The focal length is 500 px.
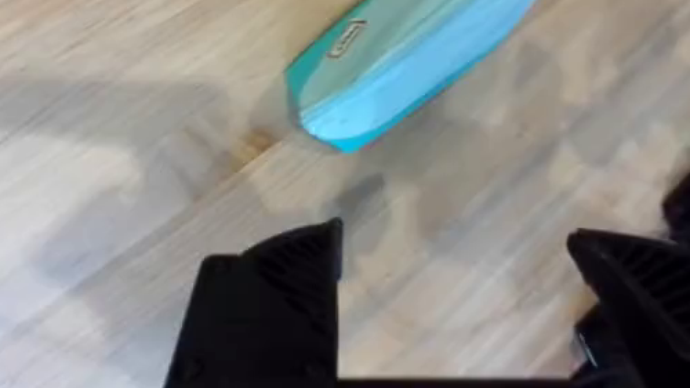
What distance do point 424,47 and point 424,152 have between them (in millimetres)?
128

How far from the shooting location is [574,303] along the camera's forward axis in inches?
19.49

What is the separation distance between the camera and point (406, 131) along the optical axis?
0.409 m

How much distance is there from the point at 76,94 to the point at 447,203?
28.7 centimetres

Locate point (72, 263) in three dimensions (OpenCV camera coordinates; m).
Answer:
(-0.171, 0.043, 0.315)

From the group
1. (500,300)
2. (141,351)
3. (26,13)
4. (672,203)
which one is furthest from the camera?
(672,203)

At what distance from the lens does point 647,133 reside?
52.8cm

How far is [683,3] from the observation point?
543mm

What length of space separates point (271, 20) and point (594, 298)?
40.8cm

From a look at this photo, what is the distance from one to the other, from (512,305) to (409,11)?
11.27 inches

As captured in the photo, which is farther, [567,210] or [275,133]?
[567,210]

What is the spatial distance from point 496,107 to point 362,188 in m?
0.149

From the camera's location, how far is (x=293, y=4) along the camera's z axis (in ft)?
1.196

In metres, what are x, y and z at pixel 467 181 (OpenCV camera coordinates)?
(0.106, -0.011, 0.436)

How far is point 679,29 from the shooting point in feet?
1.778

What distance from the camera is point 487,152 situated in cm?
44.4

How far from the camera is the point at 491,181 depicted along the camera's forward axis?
1.465ft

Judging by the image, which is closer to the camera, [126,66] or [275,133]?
[126,66]

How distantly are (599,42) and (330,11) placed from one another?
11.22 inches

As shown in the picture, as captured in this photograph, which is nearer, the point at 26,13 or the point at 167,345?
the point at 26,13

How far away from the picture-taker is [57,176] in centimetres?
30.9

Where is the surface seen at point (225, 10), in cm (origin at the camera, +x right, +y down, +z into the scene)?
(-8.1, -12.5, 34.5)

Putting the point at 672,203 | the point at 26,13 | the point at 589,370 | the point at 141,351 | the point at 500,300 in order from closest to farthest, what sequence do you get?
the point at 26,13 → the point at 141,351 → the point at 500,300 → the point at 589,370 → the point at 672,203
